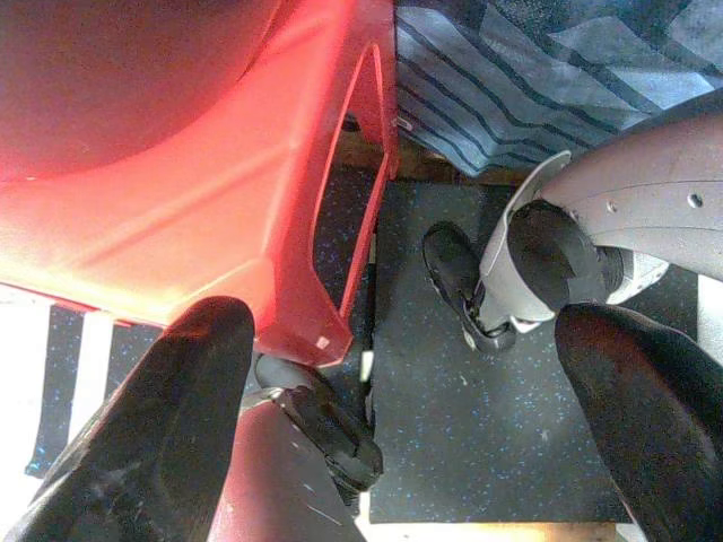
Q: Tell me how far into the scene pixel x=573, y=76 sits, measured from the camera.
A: Pixel x=573, y=76 sits 0.367m from the camera.
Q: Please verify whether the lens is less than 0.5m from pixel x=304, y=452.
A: Yes.
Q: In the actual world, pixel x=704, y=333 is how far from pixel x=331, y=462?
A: The distance of pixel x=704, y=333 from pixel x=331, y=462 is about 0.666m.
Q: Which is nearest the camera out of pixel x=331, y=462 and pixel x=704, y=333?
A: Checking pixel x=331, y=462 against pixel x=704, y=333, the one with less depth is pixel x=331, y=462.
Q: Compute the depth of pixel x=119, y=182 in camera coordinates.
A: Judging by eye, pixel x=119, y=182 is 0.211m from the camera.
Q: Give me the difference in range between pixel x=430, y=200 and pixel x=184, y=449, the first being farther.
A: The distance from the camera to pixel x=430, y=200 minus the distance to pixel x=184, y=449 comes out to 0.603m.
